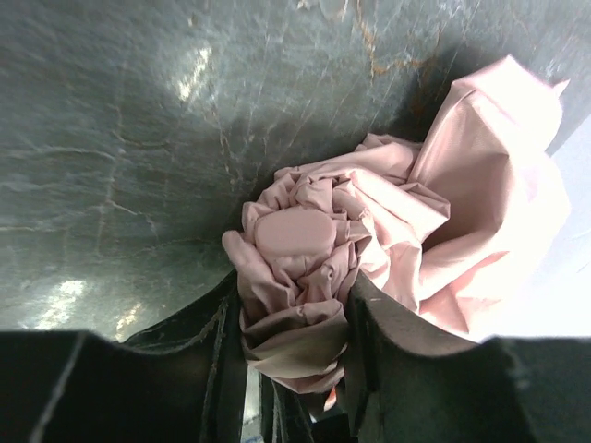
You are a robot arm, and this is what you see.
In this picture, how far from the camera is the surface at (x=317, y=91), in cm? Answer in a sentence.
The depth at the surface at (x=317, y=91) is 11.0 cm.
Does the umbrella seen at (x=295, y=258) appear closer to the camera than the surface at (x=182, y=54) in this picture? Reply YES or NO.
NO
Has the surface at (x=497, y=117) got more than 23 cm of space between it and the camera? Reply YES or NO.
NO
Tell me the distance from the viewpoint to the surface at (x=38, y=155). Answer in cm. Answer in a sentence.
The surface at (x=38, y=155) has a depth from the camera of 6.8 cm.
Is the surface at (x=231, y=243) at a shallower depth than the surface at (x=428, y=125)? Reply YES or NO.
YES
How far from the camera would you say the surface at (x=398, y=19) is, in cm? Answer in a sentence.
The image puts the surface at (x=398, y=19) at a depth of 11.3 cm.
